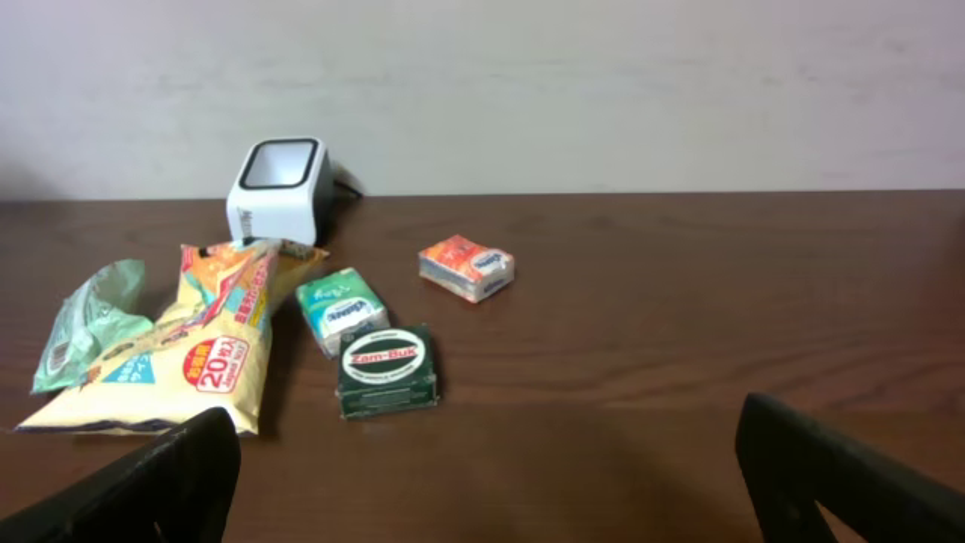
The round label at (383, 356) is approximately 54 mm in width.
